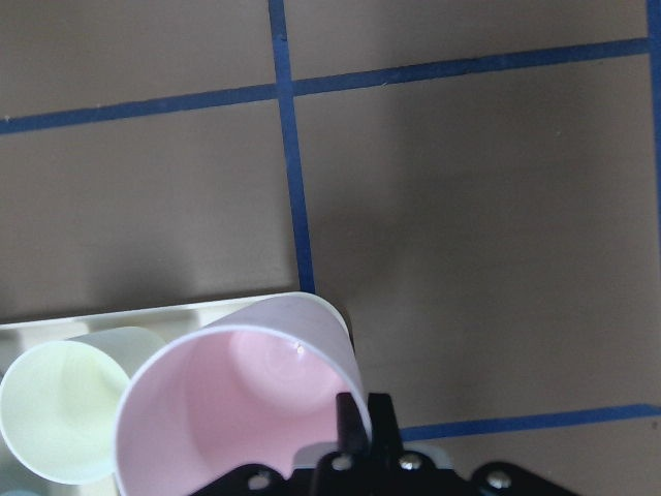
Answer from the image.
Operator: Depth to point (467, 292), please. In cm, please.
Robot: 31.9 cm.
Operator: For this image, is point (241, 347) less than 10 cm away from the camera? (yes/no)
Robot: No.
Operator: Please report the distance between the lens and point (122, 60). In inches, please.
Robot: 12.4 in.
